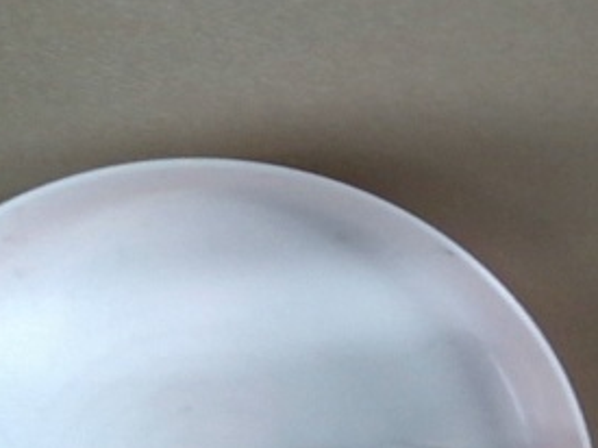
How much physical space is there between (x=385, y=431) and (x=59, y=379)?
8.1cm

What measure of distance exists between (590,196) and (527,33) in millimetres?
41

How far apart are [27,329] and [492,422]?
0.376ft

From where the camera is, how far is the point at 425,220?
201mm

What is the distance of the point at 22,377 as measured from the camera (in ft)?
0.67

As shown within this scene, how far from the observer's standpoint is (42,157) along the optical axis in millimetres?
200

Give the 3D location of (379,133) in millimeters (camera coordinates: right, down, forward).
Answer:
(19, -20, 198)

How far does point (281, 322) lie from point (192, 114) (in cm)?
5.2

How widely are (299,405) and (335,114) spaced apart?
0.231 feet

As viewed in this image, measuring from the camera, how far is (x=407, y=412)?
204 millimetres

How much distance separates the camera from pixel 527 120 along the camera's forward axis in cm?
19.7

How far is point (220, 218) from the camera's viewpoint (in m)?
0.20

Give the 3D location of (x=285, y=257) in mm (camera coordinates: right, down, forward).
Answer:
(-3, 8, 198)

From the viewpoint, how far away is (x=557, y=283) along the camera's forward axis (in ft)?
0.67

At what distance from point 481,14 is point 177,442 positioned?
0.12m

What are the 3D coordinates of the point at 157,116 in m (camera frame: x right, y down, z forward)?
(-0.032, -0.024, 0.198)

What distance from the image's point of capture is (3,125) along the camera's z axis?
19.9 centimetres

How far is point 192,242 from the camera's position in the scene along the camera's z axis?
7.78 inches
